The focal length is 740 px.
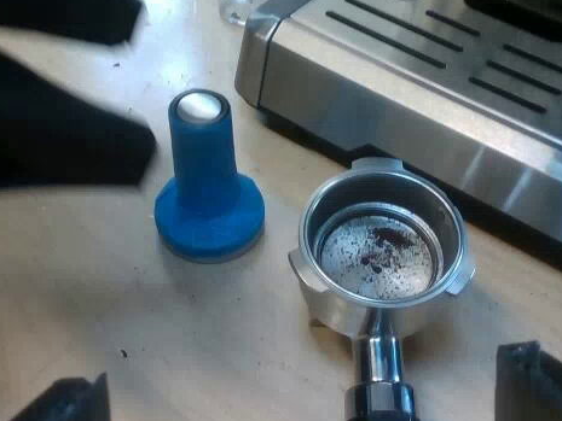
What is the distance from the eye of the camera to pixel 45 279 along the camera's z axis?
32.5 cm

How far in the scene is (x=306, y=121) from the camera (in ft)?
1.193

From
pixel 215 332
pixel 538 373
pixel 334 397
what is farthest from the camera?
pixel 215 332

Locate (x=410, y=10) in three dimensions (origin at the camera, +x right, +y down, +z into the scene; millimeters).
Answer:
(63, -97, 366)

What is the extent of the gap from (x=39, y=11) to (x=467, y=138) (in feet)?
0.581

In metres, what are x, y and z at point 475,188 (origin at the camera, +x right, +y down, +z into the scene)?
(0.085, -0.009, 0.322)

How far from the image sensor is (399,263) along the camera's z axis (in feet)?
0.905

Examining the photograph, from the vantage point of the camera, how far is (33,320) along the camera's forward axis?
31.1 cm

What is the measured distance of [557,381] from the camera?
9.6 centimetres

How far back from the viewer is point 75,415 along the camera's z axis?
0.337 ft

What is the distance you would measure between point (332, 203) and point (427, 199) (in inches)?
1.37

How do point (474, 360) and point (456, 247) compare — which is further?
point (474, 360)

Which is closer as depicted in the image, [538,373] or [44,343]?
[538,373]

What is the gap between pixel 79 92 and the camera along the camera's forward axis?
412 mm

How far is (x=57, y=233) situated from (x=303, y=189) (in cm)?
11.8

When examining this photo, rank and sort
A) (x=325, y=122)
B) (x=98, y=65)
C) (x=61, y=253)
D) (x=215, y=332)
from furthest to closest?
1. (x=98, y=65)
2. (x=325, y=122)
3. (x=61, y=253)
4. (x=215, y=332)

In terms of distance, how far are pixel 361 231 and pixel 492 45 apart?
0.414 feet

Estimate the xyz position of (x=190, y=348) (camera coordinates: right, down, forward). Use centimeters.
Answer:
(-3.7, 5.7, 30.2)

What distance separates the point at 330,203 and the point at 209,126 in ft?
0.190

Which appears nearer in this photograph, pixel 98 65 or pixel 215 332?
pixel 215 332

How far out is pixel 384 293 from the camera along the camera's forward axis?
0.880 ft

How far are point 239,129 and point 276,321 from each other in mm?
124

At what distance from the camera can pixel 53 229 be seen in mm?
344
